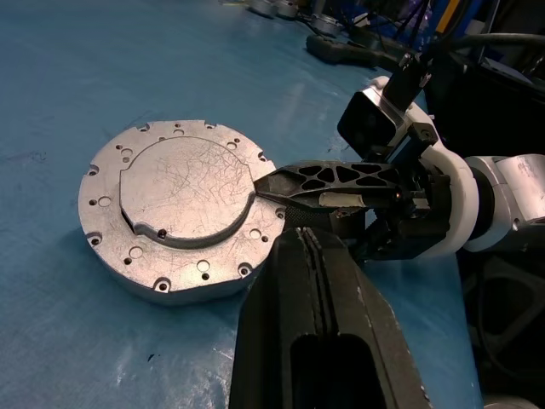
> What's the depth of the spot at <31, 392> in this frame?
1. 11.5 cm
2. 18.6 cm
1. 11.5 cm
> please estimate depth for the spot at <499, 189>
1. 18.6 cm
2. 31.4 cm
1. 18.6 cm
> depth of the spot at <377, 61>
1. 36.8 cm
2. 149.2 cm
3. 74.1 cm
4. 300.4 cm
3. 74.1 cm
> Is the camera more than 40 cm away from the spot at <448, 265>?
1. No
2. Yes
1. No
> Could you estimate how far the spot at <142, 249> is from the camera?
1. 27.5 cm
2. 14.1 cm
3. 53.7 cm
2. 14.1 cm
> whether the spot at <186, 82> is farther from the viewer than the spot at <254, 349>
1. No
2. Yes
2. Yes
